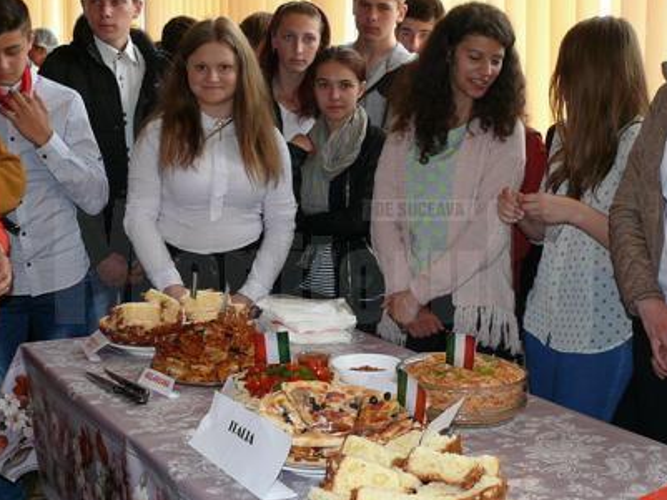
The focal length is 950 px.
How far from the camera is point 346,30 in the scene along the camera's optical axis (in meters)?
4.65

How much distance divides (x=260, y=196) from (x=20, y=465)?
893 millimetres

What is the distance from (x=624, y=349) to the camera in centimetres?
220

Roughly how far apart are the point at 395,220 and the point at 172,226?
1.90 ft

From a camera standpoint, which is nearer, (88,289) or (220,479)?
(220,479)

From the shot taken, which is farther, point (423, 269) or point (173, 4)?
point (173, 4)

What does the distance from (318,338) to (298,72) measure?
1226mm

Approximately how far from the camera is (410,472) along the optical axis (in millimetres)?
1201

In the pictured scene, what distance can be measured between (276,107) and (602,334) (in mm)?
1290

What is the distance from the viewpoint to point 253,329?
6.17 ft

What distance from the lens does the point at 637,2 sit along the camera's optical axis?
317cm

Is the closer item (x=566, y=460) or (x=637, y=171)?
(x=566, y=460)

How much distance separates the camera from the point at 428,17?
350 centimetres

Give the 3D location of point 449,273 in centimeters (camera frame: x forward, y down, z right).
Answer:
(237, 6, 29)

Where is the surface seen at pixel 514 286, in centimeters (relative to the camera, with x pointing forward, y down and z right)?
(253, 10, 48)

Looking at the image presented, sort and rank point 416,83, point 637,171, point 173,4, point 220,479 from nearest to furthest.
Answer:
point 220,479
point 637,171
point 416,83
point 173,4

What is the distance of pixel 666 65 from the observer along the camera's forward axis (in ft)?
6.78

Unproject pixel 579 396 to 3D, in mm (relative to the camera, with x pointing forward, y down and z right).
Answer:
(2177, 333, 558)

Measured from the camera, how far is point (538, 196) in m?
2.15

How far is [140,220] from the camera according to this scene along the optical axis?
7.97ft

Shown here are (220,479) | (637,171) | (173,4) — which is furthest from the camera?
(173,4)

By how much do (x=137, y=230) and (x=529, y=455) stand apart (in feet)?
4.36

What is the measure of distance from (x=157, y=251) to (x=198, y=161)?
0.25 m
